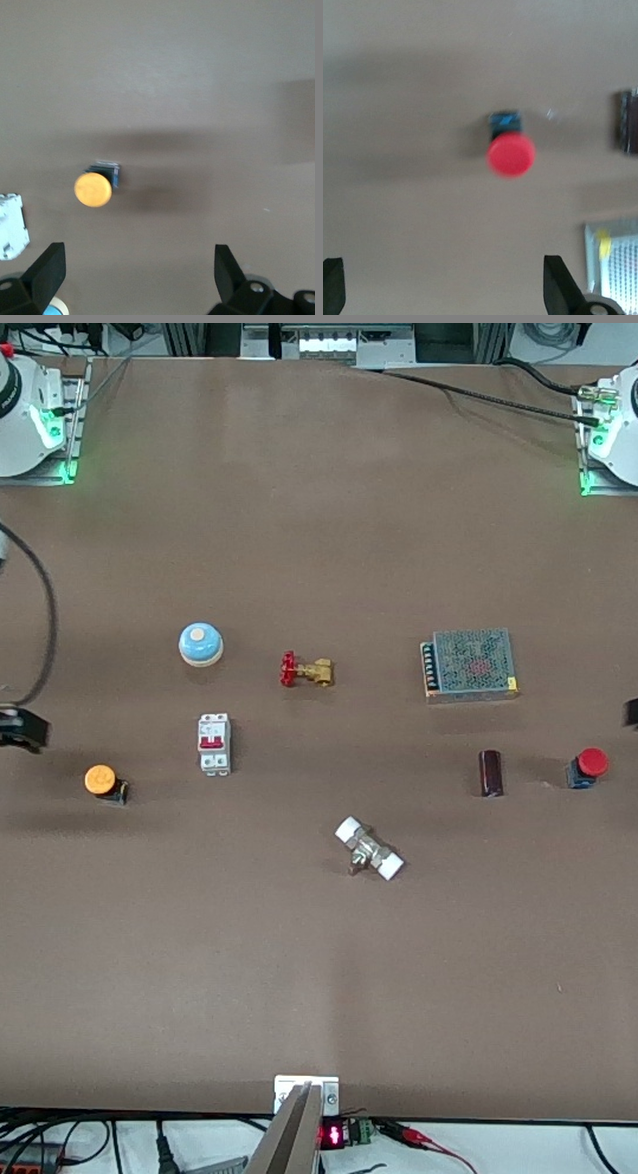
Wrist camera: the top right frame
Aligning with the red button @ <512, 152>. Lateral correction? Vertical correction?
4.8 centimetres to the right, then 3.9 centimetres up
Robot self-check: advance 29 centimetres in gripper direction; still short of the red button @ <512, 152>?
no
